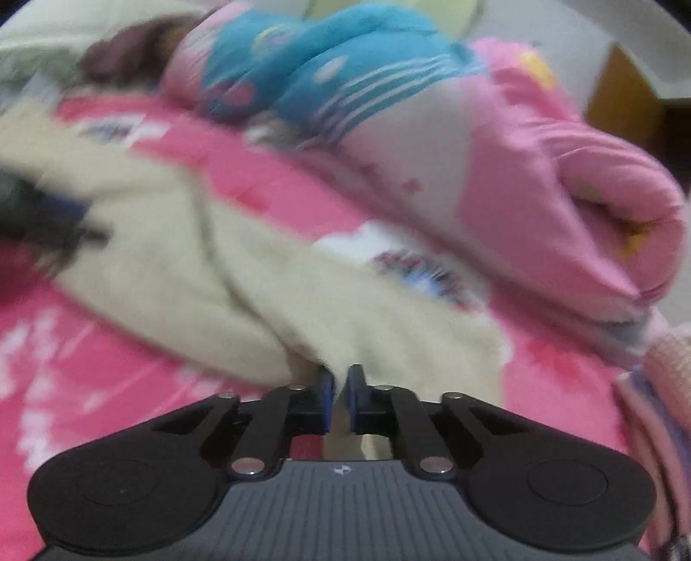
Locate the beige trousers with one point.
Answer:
(302, 302)

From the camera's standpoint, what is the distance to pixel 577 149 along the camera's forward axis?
334mm

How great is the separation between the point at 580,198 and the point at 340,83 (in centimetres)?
40.5

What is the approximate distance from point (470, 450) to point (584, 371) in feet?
1.339

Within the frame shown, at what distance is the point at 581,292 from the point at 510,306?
0.102m

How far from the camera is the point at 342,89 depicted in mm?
413

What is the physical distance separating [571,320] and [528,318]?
0.075 metres

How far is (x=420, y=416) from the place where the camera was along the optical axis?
3.14 inches

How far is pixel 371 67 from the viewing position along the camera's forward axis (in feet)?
1.246

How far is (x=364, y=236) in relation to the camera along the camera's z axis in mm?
399

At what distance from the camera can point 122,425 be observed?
12.3 cm

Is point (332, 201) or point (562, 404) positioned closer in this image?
point (562, 404)

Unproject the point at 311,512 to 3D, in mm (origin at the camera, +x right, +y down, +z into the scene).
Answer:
(-5, 36, 45)

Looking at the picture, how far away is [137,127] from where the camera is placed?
0.481m

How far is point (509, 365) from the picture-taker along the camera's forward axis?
0.289 m

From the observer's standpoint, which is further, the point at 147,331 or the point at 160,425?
the point at 147,331

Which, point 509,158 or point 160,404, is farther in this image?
point 509,158

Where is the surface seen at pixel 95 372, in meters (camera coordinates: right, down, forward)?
(-0.136, 0.043, 0.136)
